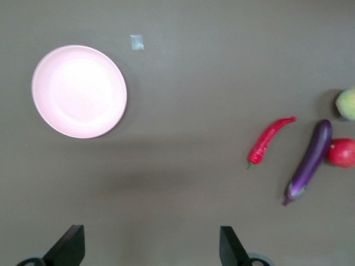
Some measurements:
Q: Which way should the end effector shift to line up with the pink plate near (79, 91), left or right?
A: left
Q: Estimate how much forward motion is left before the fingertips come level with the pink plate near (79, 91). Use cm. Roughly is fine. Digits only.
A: 36
